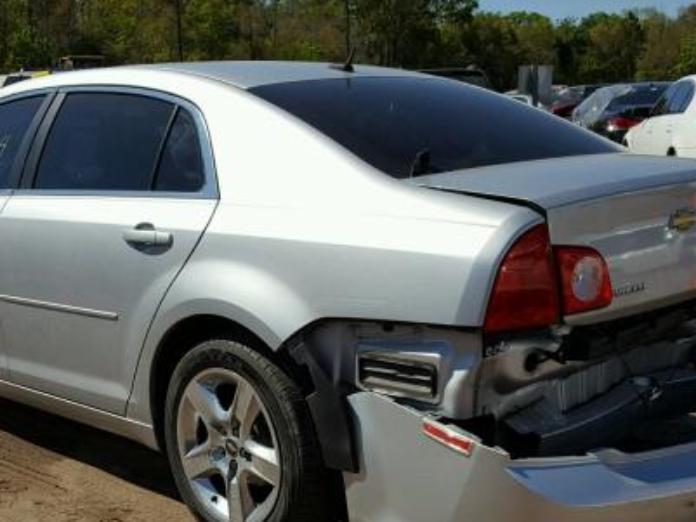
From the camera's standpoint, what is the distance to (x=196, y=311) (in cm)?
331

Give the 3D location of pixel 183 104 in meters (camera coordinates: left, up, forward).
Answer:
(0.58, 0.55, 3.71)

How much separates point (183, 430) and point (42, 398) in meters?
0.89

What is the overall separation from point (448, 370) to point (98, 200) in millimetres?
1671

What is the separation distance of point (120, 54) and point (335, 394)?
70.6 m

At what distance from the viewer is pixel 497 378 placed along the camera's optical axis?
276 centimetres

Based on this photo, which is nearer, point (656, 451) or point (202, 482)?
point (656, 451)

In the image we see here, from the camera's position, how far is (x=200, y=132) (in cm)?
360

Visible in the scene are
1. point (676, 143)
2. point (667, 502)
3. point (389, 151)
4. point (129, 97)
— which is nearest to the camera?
point (667, 502)

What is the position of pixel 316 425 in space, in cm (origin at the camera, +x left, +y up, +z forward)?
(9, -48, 299)

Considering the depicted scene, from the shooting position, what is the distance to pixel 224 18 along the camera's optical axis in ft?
251

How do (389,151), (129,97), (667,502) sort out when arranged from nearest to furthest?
(667,502) → (389,151) → (129,97)

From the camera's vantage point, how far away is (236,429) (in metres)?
3.30

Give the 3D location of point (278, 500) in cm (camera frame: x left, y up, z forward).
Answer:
(21, -73, 317)

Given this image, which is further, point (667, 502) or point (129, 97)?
point (129, 97)

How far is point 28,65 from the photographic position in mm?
63191

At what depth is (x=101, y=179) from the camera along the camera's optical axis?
3880mm

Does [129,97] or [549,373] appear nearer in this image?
[549,373]

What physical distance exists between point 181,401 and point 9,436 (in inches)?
65.0

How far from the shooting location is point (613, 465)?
2646 millimetres

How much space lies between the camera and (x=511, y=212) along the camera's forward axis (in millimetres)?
2741

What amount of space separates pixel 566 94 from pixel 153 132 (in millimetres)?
29581

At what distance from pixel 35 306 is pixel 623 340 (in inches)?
87.4
